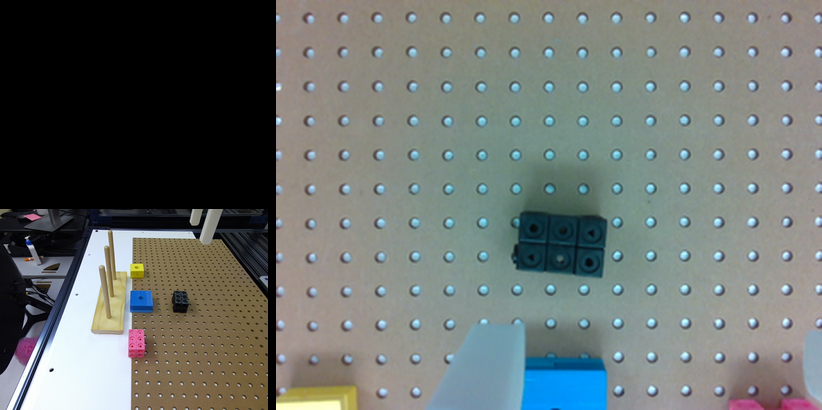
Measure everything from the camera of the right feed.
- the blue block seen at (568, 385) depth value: 362 mm
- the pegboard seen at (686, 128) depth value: 391 mm
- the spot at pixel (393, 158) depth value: 390 mm
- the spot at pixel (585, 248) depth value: 352 mm
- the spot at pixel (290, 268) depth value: 391 mm
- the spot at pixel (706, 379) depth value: 394 mm
